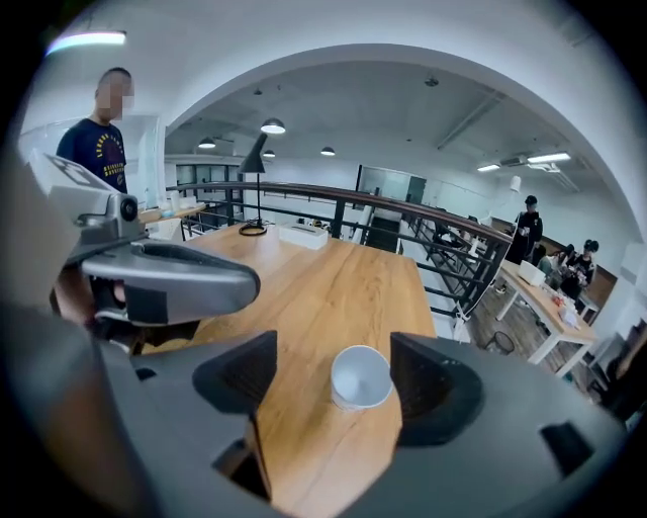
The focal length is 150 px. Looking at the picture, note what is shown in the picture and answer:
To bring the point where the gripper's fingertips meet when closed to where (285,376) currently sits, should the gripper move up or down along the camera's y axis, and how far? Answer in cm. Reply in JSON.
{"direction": "down", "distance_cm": 13.7}

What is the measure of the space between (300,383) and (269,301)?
19.7cm

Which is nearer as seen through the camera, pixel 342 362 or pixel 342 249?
pixel 342 362

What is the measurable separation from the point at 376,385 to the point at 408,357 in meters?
0.129

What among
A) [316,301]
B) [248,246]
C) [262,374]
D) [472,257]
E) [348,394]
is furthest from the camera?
[472,257]

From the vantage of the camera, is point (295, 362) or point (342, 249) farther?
point (342, 249)

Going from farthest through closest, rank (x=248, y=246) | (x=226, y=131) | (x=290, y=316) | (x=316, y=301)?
(x=226, y=131) > (x=248, y=246) > (x=316, y=301) > (x=290, y=316)

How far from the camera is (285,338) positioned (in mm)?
261

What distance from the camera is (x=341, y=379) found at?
0.485ft

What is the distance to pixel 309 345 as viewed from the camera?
257 millimetres

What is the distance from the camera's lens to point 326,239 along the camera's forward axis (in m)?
0.695

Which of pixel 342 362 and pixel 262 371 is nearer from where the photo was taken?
pixel 262 371

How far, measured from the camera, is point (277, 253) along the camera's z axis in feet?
1.844

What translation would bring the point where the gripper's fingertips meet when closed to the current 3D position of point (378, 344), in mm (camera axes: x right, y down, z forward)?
(103, 123, 166)

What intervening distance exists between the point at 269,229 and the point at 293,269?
1.441ft

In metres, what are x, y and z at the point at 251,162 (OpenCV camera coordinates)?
(-0.364, -0.432, 0.584)

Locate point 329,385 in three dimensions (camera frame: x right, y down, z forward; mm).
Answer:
(-3, 202, 195)

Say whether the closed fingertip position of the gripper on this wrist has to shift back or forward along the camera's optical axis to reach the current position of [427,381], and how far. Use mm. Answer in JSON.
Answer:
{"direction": "back", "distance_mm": 59}

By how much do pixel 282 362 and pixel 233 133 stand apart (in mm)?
6699

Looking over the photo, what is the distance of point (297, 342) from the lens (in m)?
0.259

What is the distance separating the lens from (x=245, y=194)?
244.89 inches

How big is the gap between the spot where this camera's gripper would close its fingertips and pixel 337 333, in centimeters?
21.0

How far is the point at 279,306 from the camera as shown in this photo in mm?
332

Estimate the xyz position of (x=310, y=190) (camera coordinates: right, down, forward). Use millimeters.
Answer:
(-147, -491, 1069)

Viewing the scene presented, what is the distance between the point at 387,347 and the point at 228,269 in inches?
12.11

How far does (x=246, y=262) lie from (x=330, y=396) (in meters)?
0.449

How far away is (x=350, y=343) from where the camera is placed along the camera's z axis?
270 millimetres
